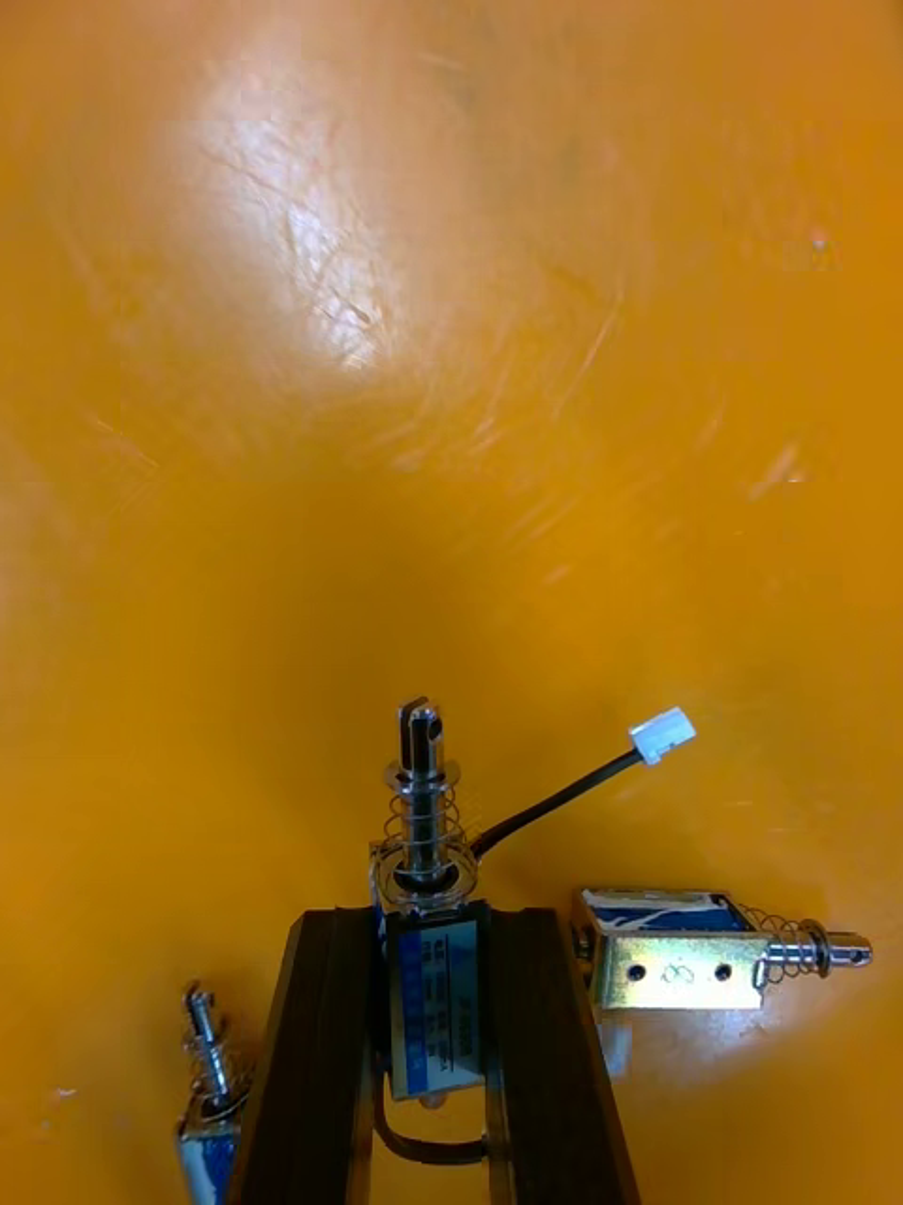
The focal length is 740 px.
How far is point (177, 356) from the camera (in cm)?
11.7
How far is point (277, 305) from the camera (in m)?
0.12
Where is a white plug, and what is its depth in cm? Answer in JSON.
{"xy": [665, 735], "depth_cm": 13.1}
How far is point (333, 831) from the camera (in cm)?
13.1
